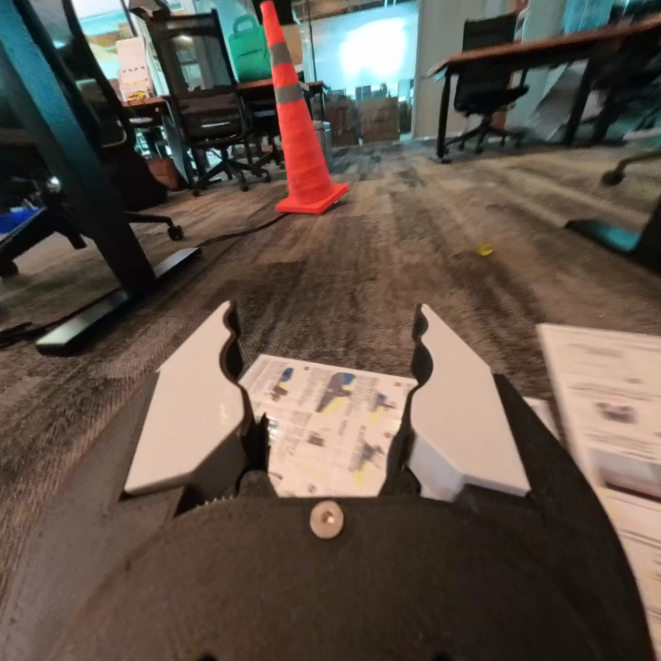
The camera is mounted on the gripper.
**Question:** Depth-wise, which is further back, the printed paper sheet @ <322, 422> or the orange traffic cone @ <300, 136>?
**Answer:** orange traffic cone

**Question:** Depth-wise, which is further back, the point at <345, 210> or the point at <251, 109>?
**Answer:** point at <251, 109>

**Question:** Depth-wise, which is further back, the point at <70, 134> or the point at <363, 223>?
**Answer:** point at <363, 223>

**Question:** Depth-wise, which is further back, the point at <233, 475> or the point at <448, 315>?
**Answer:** point at <448, 315>

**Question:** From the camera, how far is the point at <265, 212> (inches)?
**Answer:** 59.1

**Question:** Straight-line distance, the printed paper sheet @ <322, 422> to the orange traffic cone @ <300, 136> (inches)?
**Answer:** 50.9

